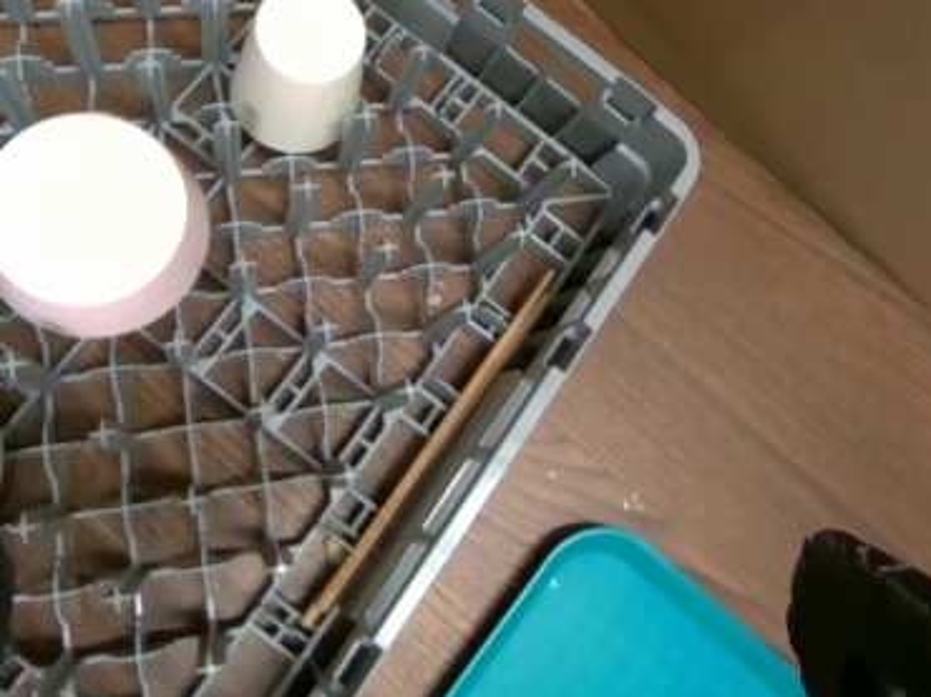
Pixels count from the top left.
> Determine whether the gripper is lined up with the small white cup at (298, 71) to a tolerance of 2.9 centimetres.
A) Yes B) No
B
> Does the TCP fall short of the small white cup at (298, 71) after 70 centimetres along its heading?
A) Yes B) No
B
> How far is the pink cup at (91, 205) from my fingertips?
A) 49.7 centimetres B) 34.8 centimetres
B
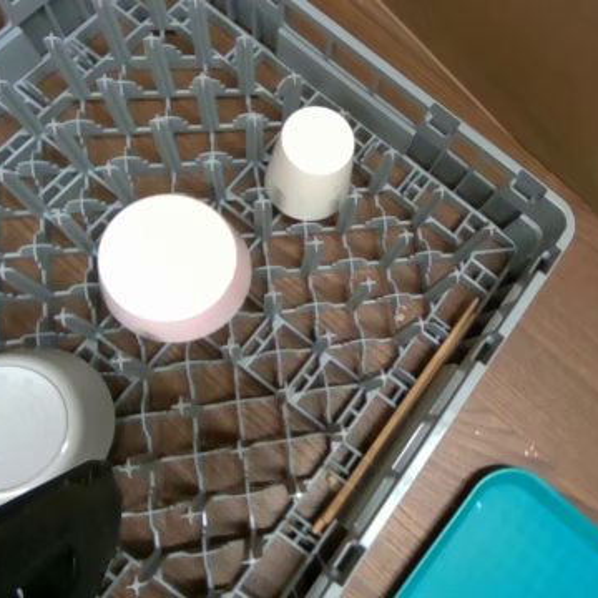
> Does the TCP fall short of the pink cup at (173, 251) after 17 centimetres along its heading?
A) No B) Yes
B
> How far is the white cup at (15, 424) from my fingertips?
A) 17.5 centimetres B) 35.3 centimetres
B
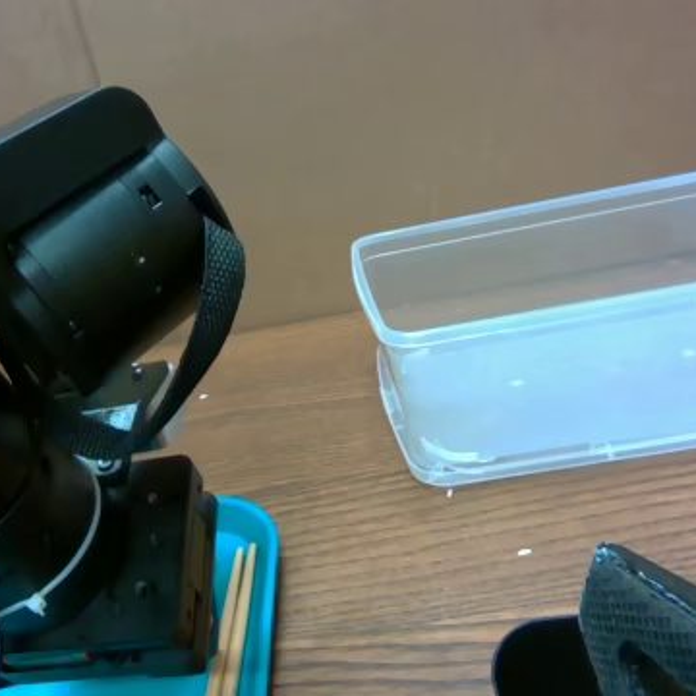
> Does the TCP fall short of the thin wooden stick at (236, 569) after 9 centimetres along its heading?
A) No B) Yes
B
